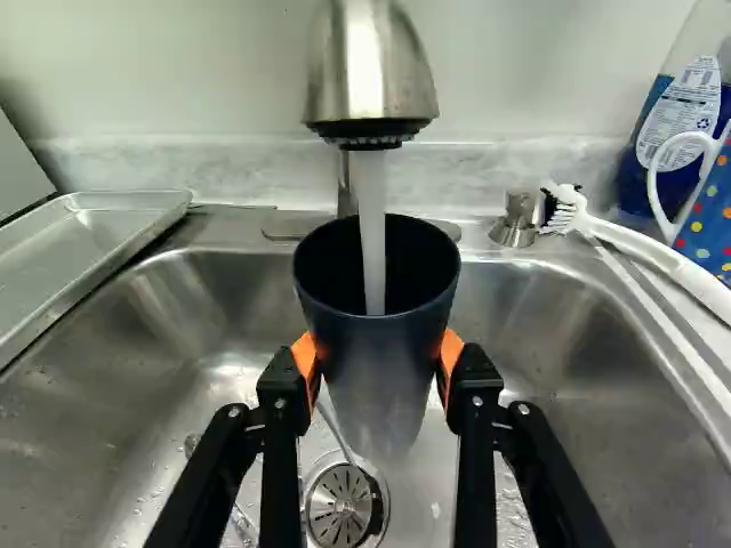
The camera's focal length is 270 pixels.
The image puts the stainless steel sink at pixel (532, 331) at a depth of 33 centimetres.
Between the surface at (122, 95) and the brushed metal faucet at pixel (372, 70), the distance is 49 centimetres.
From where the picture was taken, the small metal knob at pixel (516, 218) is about 32 centimetres away.
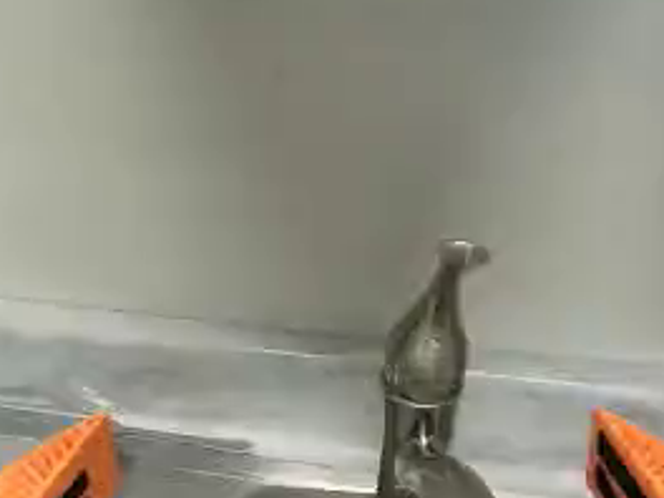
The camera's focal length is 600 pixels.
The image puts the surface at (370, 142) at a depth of 38 centimetres.
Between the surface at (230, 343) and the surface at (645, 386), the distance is 31 centimetres.
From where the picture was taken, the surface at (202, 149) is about 41 centimetres away.
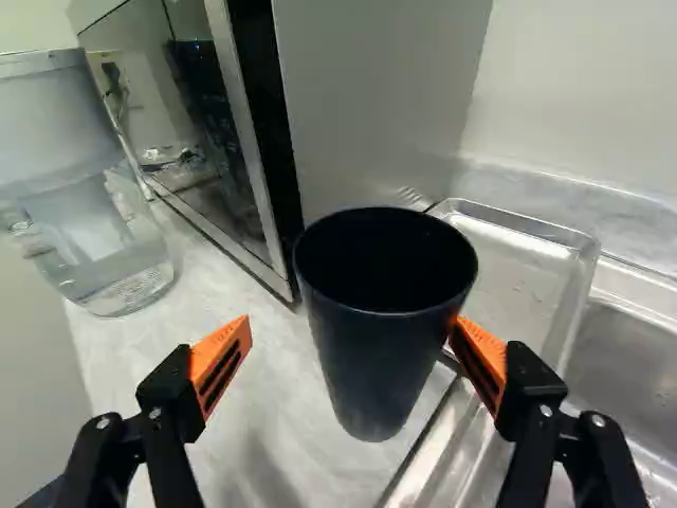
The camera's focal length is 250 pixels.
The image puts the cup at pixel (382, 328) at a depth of 10 centimetres.
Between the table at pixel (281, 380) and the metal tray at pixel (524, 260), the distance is 36 centimetres.
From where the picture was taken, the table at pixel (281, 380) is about 24 centimetres away.
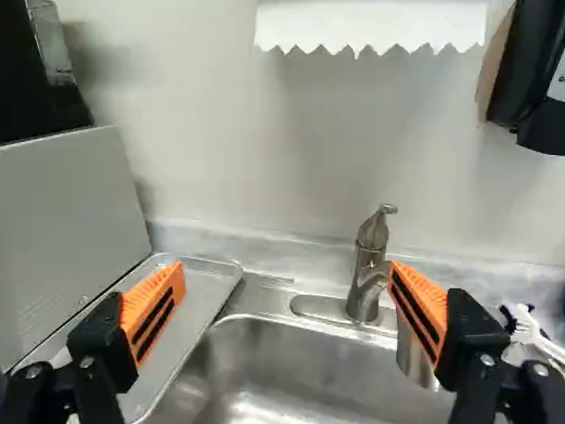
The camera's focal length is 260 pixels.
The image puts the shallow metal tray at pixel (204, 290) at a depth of 53 centimetres.
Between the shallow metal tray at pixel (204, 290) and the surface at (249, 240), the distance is 14 centimetres.
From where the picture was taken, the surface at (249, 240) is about 57 centimetres away.
